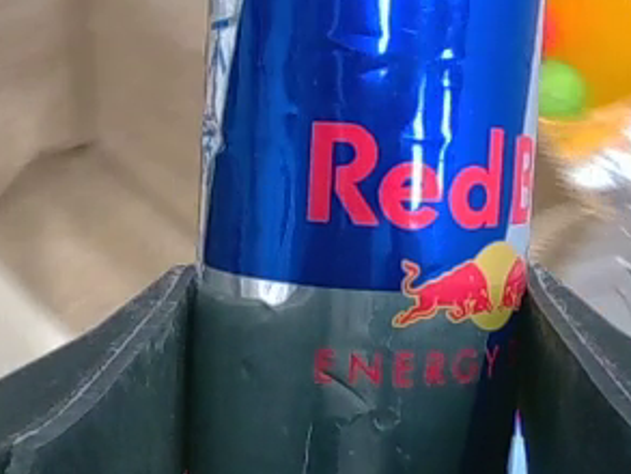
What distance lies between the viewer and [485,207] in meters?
0.12

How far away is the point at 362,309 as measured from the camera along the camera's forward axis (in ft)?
0.38

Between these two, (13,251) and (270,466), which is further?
(13,251)

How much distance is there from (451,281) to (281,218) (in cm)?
2.5

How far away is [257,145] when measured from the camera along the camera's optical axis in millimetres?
118

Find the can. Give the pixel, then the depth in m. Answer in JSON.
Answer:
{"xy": [375, 192], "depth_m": 0.113}

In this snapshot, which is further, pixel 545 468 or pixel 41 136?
pixel 41 136

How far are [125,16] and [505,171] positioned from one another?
379 mm

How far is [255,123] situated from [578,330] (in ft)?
0.17

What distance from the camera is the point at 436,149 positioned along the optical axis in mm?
114

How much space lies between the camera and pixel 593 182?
710 mm

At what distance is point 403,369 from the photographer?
11.6cm

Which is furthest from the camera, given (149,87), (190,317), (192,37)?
(149,87)

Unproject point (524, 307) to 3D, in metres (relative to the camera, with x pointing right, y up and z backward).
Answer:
(0.033, -0.011, -0.132)

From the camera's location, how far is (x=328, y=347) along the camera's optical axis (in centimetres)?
11.6

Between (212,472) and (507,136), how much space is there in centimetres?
6.5

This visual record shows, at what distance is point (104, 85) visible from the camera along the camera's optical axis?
1.689 ft

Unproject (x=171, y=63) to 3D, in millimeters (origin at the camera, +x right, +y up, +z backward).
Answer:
(-80, 98, -476)
